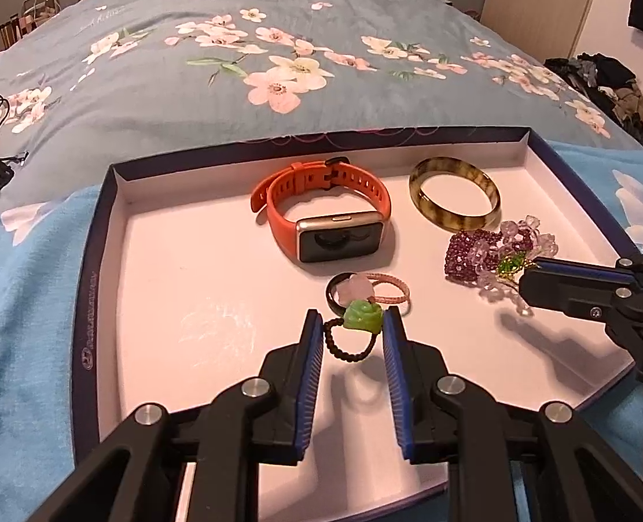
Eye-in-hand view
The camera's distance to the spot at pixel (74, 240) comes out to 6.8 inches.
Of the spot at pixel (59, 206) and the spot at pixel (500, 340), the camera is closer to the spot at pixel (500, 340).
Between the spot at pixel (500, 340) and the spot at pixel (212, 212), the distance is 6.6 inches.
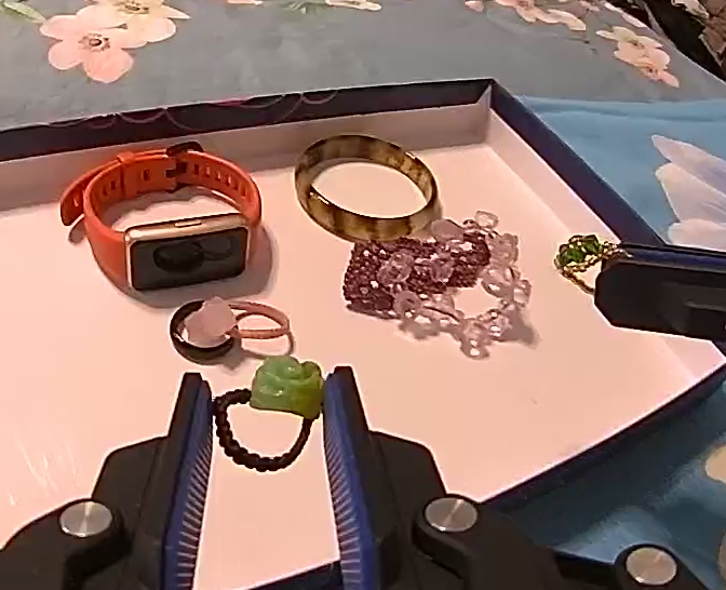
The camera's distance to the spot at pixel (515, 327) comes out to 9.9 inches.
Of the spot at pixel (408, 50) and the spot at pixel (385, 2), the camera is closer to the spot at pixel (408, 50).
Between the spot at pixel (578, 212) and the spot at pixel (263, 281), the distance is 5.9 inches.
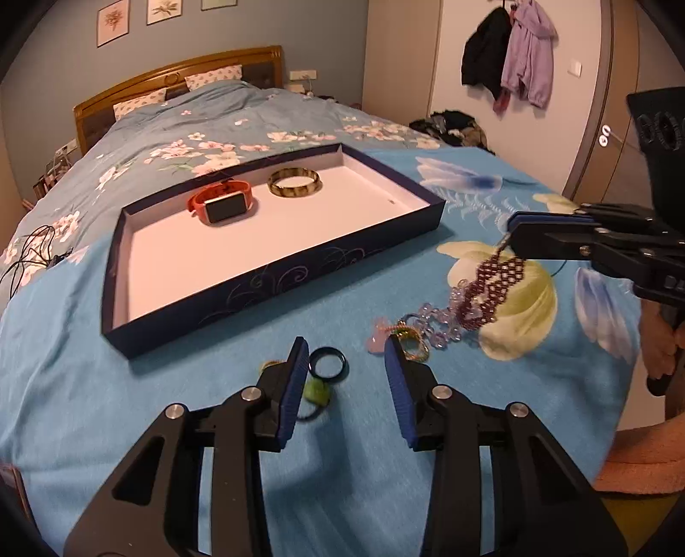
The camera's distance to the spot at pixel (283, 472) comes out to 4.0 inches.
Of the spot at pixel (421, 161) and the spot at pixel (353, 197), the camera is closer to the spot at pixel (353, 197).
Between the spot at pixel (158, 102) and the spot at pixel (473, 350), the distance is 86.2 inches.
